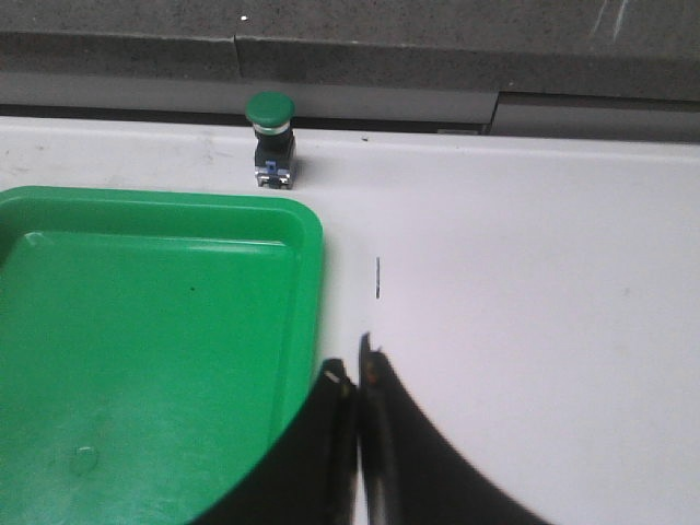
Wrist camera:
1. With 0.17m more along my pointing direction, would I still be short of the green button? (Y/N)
Y
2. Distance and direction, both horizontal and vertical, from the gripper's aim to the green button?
Left 0.063m, up 0.028m
